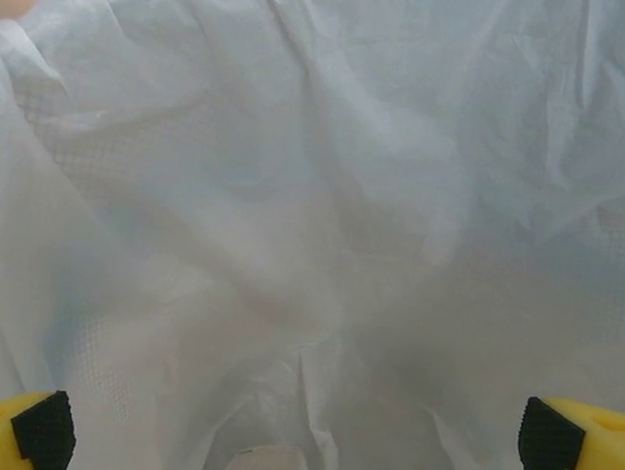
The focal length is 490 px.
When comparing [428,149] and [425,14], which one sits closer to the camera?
[425,14]

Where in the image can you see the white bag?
(304, 193)

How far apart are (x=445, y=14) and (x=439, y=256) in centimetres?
11.0

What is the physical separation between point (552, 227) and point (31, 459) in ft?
0.61

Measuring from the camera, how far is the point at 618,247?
6.93 inches

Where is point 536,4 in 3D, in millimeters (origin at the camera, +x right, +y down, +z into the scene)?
(66, -68, 148)

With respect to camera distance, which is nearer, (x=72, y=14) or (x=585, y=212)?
(x=72, y=14)

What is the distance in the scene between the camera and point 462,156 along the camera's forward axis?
7.77 inches

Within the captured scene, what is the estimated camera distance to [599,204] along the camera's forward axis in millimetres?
175

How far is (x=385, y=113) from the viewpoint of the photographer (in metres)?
0.19

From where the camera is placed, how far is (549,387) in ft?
0.70

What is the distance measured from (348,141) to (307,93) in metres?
0.03

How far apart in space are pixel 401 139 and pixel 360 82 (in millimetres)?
30

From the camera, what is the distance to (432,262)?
0.775 ft

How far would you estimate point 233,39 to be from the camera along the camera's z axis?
16.4 cm

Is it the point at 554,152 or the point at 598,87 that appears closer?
the point at 598,87

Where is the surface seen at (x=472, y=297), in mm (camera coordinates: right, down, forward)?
(75, 30, 235)

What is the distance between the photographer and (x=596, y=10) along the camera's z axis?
140 millimetres
